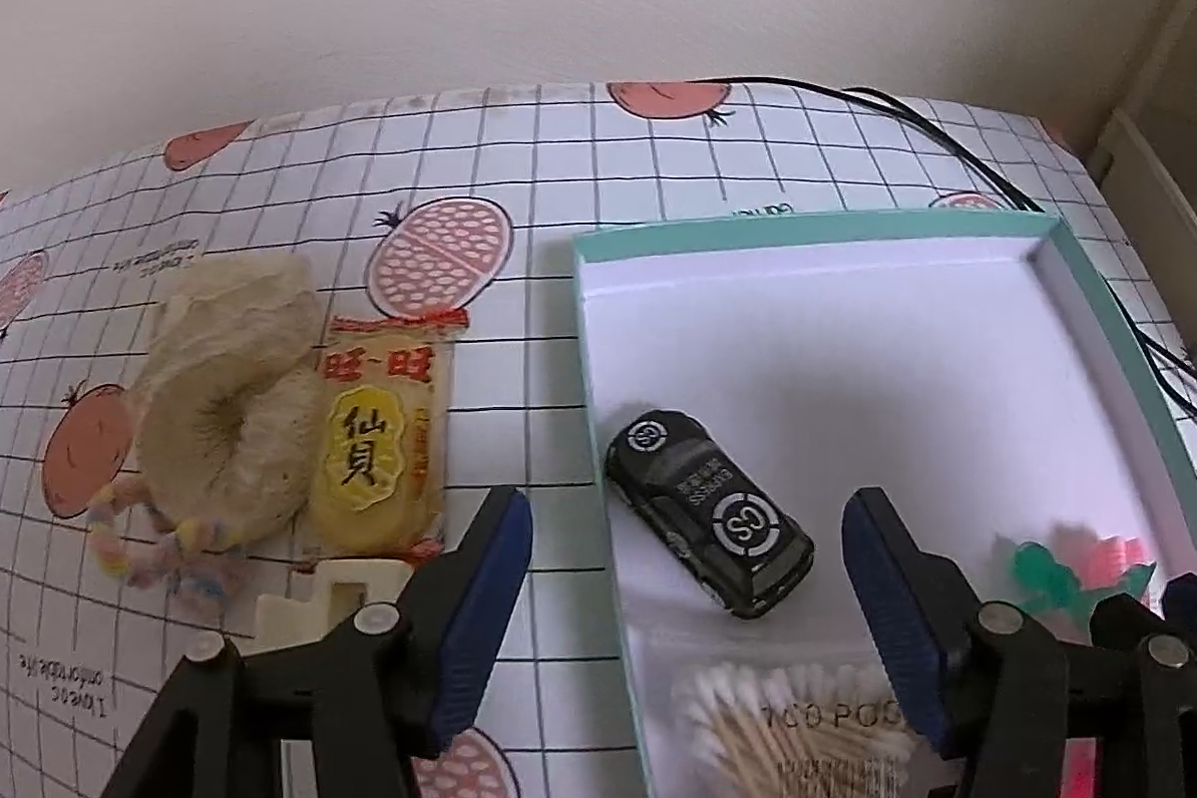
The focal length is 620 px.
[request] If I'm looking through this camera, how far away is the black toy car (inches)? Answer in a sentence.
[reply] The estimated depth of the black toy car from the camera is 6 inches.
[request] Please tell me the depth of the yellow snack packet as seen from the camera. Answer in inches. Answer in a sentence.
[reply] The range from the camera to the yellow snack packet is 6 inches.
[request] What does the black toy car measure lengthwise (inches)? Answer in a sentence.
[reply] Based on the photo, the length of the black toy car is estimated at 3 inches.
